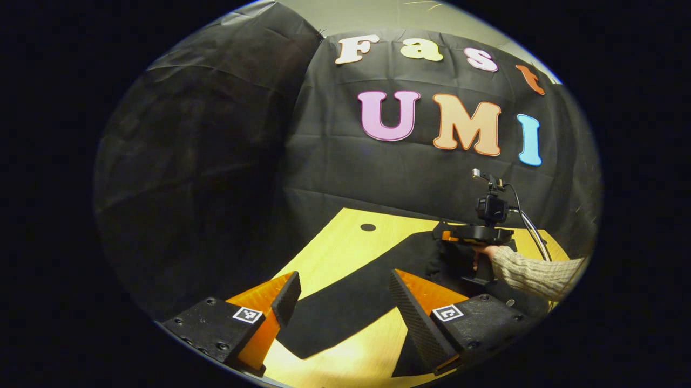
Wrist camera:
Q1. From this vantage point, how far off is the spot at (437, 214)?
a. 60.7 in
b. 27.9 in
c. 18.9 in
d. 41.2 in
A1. b

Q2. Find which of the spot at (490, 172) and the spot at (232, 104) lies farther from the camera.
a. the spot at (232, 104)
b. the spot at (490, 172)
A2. b

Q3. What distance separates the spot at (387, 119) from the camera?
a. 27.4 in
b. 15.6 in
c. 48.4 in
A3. a

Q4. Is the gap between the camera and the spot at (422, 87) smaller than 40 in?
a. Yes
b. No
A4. a

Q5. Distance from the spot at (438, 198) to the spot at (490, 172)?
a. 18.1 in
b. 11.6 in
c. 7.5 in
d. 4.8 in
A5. b

